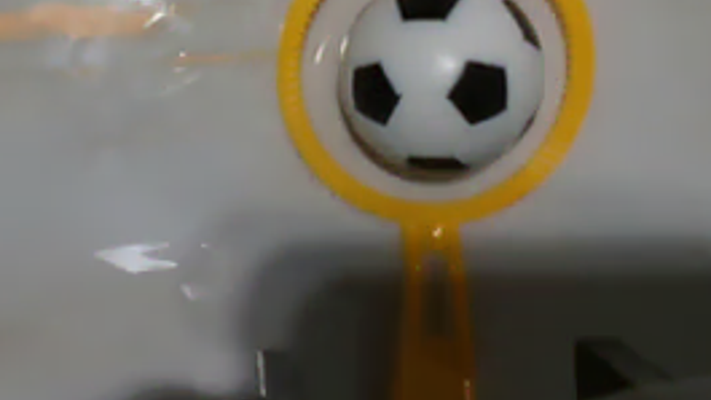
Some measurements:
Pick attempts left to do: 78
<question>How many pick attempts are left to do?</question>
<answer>There are 78 pick attempts left to do.</answer>
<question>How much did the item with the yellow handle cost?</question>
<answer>Can't tell from the photo.</answer>
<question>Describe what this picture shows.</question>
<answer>A small black and white ball with a soccer pattern sits inside a yellow plastic ring with a handle, on a pale surface with dark shadows and some shiny reflections.</answer>
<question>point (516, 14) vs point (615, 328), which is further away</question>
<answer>Point (615, 328)</answer>
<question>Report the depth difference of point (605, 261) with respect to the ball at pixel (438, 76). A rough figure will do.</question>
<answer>4 cm</answer>
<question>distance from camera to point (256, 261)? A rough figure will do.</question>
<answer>23 cm</answer>
